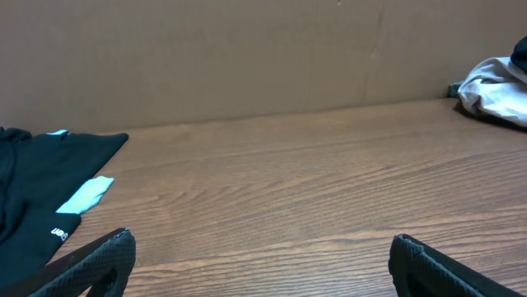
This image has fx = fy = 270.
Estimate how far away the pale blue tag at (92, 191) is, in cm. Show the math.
Real span ≈ 7.8 cm
Edges: (70, 213), (107, 177)
Span in pixels = sqrt((107 - 70)^2 + (213 - 177)^2) = 52 px
Distance = focal length * real span / span in pixels = 270 * 7.8 / 52 = 40.5 cm
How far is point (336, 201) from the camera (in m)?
0.368
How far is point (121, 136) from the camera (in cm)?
55.1
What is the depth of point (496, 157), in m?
0.446
